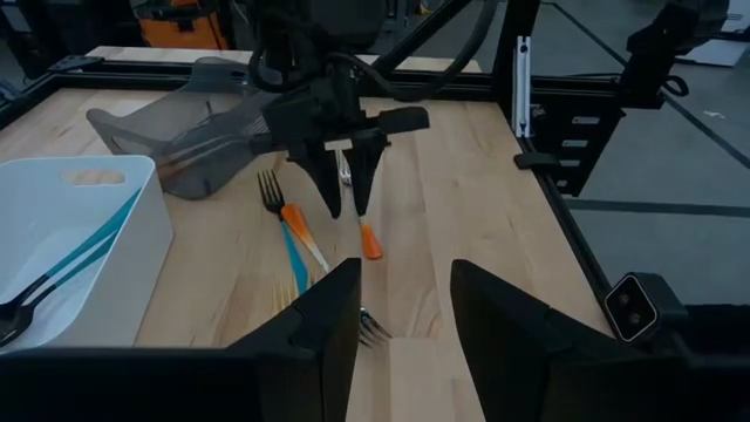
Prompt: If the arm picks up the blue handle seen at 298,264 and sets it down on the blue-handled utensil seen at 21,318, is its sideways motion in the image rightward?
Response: no

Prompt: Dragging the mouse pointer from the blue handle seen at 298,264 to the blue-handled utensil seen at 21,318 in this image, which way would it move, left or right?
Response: left

